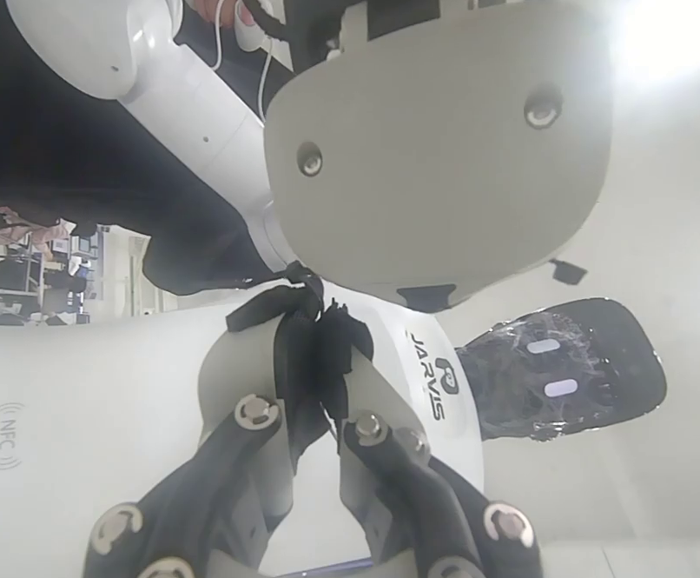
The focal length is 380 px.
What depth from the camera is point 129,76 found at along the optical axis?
338mm

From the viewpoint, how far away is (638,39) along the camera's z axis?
3.737m

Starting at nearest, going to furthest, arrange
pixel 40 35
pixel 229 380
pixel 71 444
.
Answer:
pixel 229 380 < pixel 71 444 < pixel 40 35

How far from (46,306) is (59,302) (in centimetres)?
12.6

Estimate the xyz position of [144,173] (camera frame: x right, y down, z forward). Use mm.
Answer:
(-316, -171, 589)

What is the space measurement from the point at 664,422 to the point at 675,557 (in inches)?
49.03

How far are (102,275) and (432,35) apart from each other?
492.0 cm

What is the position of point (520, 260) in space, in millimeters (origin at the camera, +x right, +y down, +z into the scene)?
(29, -4, 70)

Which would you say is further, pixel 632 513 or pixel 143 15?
pixel 632 513

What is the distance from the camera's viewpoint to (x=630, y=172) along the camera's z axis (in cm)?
400.3

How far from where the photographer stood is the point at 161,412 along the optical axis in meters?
0.237

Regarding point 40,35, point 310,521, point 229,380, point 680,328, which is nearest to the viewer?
point 229,380

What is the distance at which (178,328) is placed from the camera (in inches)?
11.16

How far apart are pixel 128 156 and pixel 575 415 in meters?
0.683

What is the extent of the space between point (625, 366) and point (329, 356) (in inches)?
18.59

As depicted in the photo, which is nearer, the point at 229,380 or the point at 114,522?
the point at 114,522

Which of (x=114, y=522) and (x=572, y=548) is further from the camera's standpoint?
(x=572, y=548)

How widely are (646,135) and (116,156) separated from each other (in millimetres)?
4587

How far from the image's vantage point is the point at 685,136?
12.336 feet

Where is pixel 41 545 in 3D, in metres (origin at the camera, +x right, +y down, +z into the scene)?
(-0.169, 0.140, 0.185)

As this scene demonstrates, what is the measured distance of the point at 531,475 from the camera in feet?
14.035

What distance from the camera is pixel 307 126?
0.248ft

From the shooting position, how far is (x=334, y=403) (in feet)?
0.364
